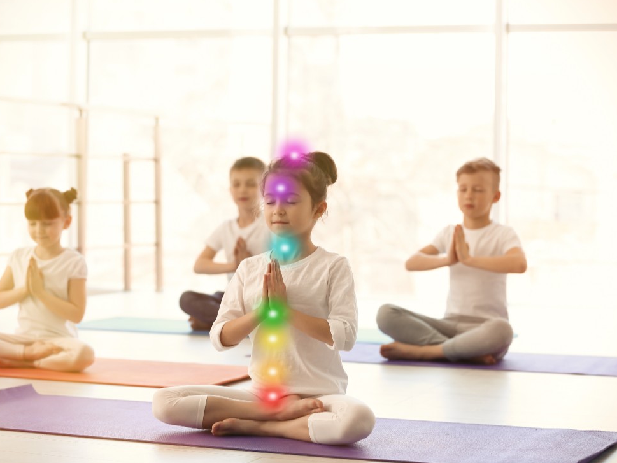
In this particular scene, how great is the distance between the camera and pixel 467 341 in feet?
11.2

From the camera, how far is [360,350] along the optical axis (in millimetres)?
3792

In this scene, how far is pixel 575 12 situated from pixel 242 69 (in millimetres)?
2265

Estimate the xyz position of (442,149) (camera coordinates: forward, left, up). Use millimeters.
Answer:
(6855, -921, 563)

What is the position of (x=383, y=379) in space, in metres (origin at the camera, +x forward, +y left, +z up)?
(3.12, -0.23, -0.46)

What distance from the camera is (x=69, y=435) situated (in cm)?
224

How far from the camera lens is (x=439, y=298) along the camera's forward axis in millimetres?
6275

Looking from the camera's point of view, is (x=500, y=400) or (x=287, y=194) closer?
(x=287, y=194)

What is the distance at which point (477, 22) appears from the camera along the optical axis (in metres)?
6.03

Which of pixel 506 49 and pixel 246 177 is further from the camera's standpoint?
pixel 506 49

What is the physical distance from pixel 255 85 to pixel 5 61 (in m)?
1.63

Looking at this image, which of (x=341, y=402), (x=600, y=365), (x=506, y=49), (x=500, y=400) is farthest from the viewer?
(x=506, y=49)

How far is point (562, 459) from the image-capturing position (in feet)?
6.63

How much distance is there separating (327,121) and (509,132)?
5.54 ft

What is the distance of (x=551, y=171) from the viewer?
6.14 metres

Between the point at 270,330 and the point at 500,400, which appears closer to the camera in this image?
the point at 270,330

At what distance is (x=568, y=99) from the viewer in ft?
19.3

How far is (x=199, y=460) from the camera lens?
202cm

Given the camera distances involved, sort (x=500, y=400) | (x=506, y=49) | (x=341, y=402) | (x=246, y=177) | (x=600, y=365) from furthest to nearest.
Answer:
(x=506, y=49) > (x=246, y=177) > (x=600, y=365) > (x=500, y=400) > (x=341, y=402)

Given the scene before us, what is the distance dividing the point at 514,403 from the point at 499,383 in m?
0.35

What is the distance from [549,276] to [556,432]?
408 centimetres

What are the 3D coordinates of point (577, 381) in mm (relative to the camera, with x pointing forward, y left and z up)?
(3128, -842, -471)

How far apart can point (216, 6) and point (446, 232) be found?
378 cm
